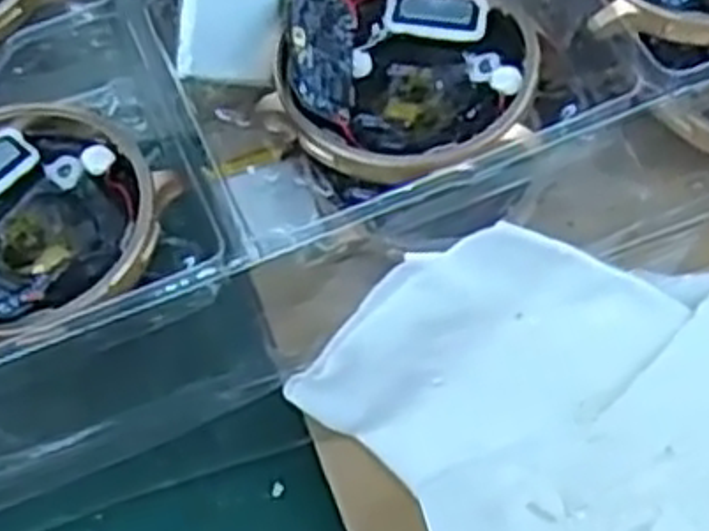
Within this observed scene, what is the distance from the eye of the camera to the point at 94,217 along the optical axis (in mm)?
186

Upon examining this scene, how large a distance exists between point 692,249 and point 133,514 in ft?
0.369

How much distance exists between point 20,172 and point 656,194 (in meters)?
0.117

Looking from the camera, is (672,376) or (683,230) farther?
(683,230)

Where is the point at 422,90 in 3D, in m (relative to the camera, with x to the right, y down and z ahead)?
(0.012, -0.031, 0.197)

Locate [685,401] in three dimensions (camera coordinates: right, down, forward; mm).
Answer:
(53, 22, 181)

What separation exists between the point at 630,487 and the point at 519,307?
1.33 inches

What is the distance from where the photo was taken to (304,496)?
199 millimetres

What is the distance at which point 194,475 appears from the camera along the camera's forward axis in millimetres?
200

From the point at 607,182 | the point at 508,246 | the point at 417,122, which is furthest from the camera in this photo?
the point at 607,182

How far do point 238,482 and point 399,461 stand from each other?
0.103 ft

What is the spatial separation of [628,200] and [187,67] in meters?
0.086

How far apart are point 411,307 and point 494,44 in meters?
0.054

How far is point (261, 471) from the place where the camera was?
0.201 meters

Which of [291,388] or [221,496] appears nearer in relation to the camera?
[291,388]

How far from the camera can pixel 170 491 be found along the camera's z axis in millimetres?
200

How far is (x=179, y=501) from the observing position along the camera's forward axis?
0.653 feet

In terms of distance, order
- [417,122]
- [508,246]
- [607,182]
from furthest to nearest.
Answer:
[607,182]
[417,122]
[508,246]

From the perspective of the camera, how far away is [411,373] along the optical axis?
0.596ft

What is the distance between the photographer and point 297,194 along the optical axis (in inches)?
7.52

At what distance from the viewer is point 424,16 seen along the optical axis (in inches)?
7.82

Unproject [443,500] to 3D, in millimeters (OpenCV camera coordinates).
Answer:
(14, 37, 175)

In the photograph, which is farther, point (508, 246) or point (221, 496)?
point (221, 496)
